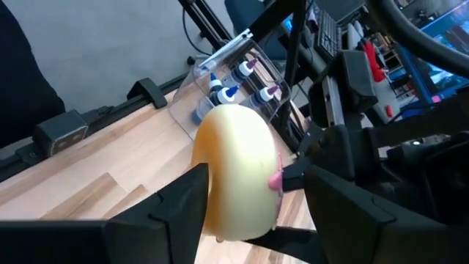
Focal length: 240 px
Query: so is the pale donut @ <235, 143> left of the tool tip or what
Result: Yes.
